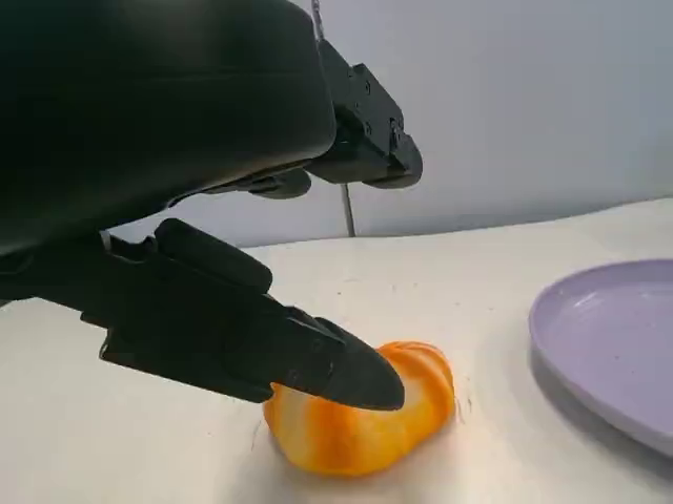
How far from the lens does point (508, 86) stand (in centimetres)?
44.2

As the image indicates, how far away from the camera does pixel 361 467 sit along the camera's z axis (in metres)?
0.194

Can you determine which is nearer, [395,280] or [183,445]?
[183,445]

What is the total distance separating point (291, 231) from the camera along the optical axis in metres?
0.558

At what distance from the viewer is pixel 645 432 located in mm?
179

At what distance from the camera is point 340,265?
472 millimetres

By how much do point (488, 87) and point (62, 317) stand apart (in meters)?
0.539

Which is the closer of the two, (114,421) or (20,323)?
(114,421)

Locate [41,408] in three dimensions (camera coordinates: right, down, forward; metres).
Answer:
(-0.222, 0.115, 0.302)

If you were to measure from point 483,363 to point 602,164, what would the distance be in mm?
326

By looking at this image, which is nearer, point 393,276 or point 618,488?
point 618,488

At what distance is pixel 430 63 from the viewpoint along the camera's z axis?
1.453 feet

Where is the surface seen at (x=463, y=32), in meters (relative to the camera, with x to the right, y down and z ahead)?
(0.125, -0.231, 0.425)

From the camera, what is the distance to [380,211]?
0.529 metres

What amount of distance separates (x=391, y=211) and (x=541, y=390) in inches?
12.53

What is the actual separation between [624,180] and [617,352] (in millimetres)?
300

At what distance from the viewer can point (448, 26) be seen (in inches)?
16.72
